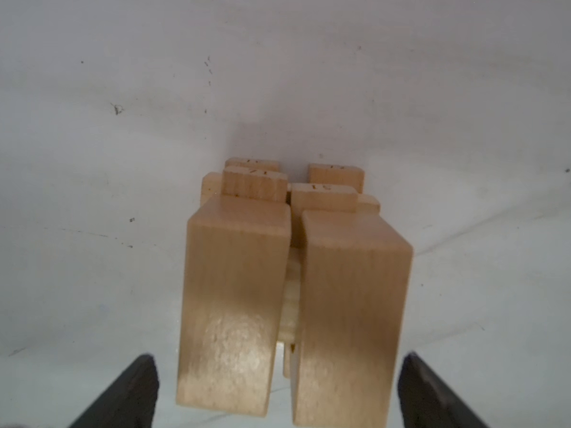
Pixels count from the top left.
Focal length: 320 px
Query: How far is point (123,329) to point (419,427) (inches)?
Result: 6.2
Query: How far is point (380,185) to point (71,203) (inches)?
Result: 6.2
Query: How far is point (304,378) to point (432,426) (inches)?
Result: 1.5
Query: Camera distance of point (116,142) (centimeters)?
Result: 15.4
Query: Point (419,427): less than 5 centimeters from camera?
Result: no
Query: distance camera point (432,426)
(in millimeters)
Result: 82
